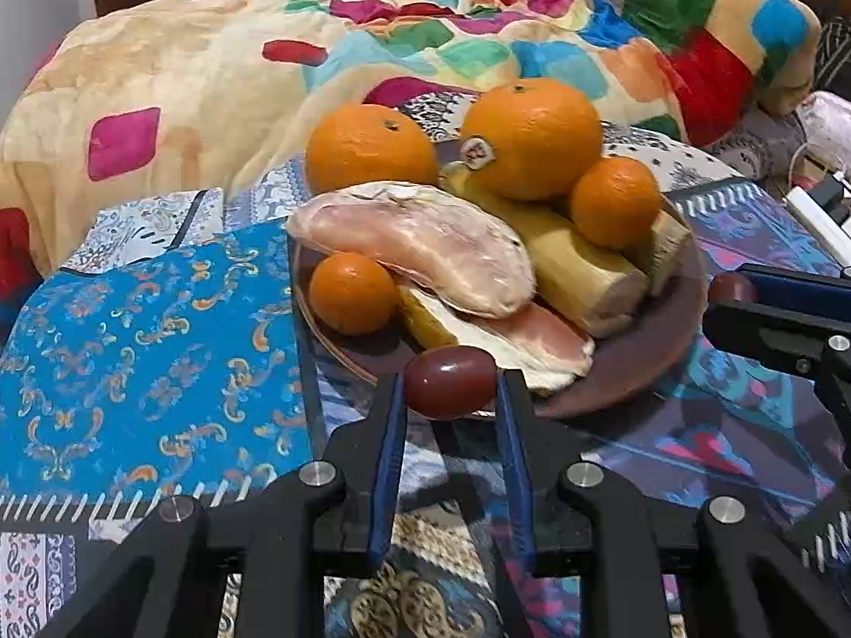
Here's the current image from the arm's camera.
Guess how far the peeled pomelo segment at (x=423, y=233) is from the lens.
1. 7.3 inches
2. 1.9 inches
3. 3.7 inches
1
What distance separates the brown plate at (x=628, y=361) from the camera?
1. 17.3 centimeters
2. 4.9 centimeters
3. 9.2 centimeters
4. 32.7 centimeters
1
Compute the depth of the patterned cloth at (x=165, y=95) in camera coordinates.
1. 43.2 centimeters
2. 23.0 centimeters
1
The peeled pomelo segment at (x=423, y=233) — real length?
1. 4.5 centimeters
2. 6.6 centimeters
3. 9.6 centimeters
3
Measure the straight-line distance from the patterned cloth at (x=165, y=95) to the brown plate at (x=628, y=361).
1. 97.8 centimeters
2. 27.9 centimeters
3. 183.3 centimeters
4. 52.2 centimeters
4
